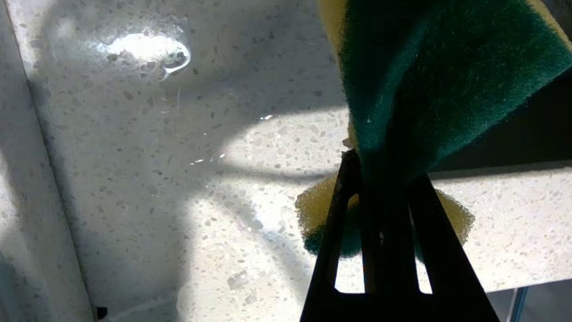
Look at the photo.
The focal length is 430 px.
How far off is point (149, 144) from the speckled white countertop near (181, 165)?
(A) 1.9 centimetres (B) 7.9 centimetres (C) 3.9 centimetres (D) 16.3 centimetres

A

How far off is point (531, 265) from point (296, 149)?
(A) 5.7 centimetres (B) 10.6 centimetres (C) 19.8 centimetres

C

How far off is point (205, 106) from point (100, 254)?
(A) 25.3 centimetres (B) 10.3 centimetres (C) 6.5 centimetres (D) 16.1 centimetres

B

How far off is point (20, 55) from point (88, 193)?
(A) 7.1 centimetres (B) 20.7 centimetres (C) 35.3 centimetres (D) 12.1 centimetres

A

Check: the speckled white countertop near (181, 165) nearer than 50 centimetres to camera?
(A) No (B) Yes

B

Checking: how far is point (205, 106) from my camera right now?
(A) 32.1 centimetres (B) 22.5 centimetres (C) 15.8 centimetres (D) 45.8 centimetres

B

